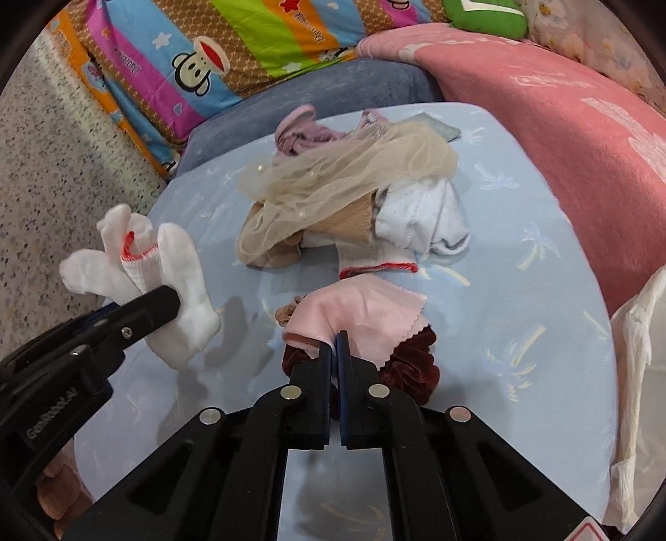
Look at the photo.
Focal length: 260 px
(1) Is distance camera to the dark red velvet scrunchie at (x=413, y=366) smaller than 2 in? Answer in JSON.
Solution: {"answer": false}
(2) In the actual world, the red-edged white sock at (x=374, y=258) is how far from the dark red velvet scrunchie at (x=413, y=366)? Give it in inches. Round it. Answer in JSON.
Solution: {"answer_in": 4}
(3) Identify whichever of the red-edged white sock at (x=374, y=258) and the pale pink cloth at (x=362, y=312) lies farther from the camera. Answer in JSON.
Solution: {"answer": "red-edged white sock"}
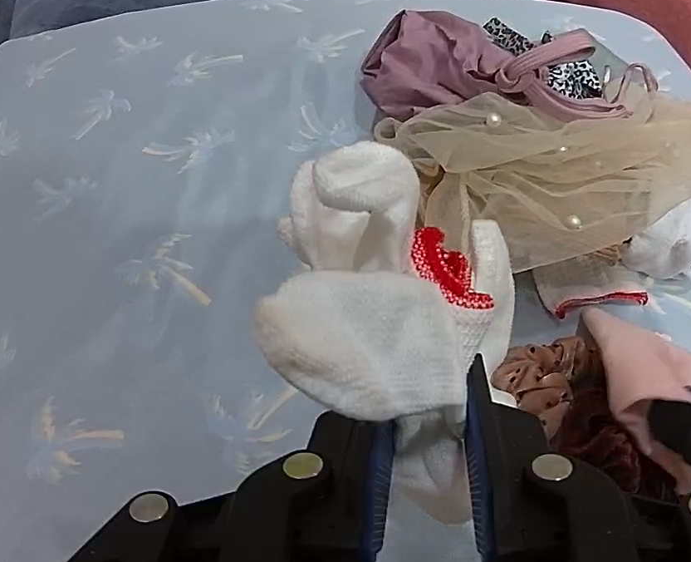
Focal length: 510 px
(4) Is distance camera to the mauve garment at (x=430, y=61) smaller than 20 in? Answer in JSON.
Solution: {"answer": true}
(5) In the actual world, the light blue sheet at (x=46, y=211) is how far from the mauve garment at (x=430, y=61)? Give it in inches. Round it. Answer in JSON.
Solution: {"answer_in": 9}
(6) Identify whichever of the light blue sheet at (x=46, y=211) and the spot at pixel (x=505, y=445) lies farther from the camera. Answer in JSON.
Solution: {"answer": "light blue sheet at (x=46, y=211)"}
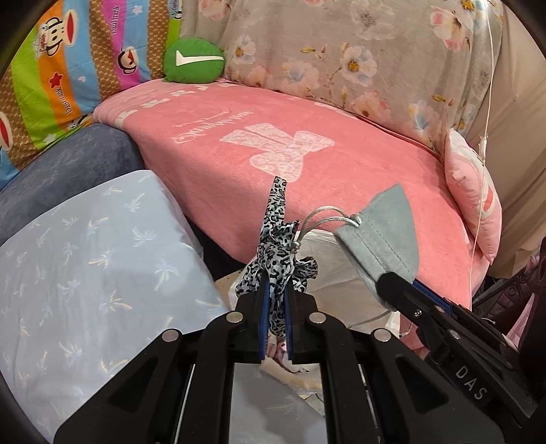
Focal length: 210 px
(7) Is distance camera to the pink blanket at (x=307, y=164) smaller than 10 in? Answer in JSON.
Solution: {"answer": false}
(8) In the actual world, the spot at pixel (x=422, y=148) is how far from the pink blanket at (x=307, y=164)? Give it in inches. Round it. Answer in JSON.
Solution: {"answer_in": 25}
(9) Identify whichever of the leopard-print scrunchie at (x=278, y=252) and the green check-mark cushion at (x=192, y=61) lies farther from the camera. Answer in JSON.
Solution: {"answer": "green check-mark cushion"}
